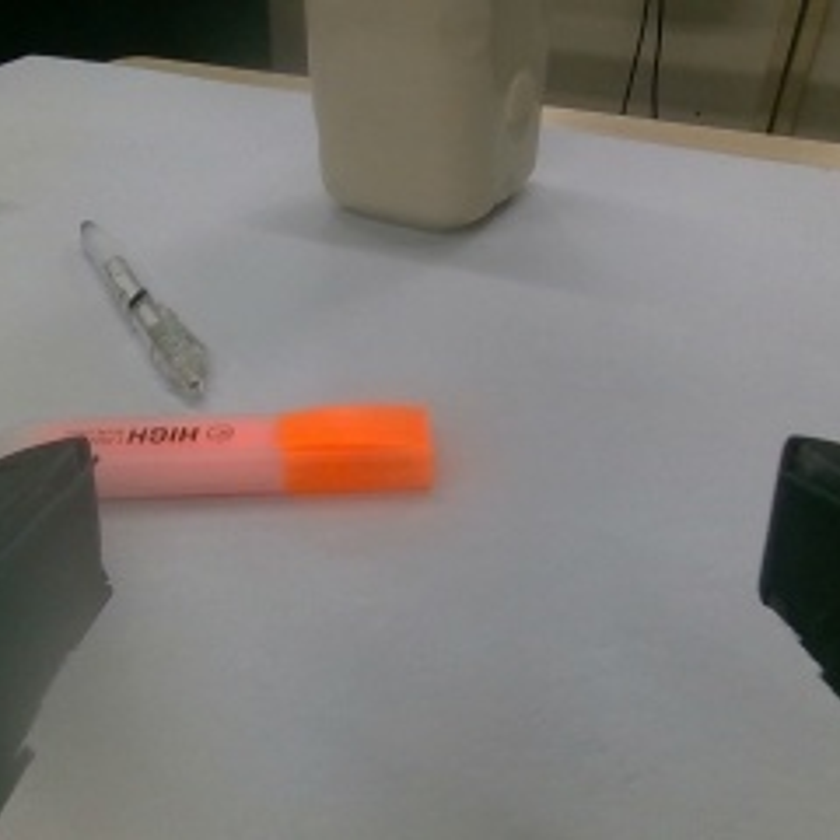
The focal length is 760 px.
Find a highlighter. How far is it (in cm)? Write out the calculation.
Location: (239, 453)
Endpoints: (231, 416), (235, 493)
Apparent size = √((235 - 231)² + (493 - 416)²) = 77 px
Real size ≈ 2.1 cm
Distance from the camera = focal length · real size / apparent size = 760 · 2.1 / 77 = 20.7 cm
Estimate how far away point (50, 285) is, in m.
0.307
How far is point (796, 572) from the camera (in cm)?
8.7
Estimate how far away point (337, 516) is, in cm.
19.7
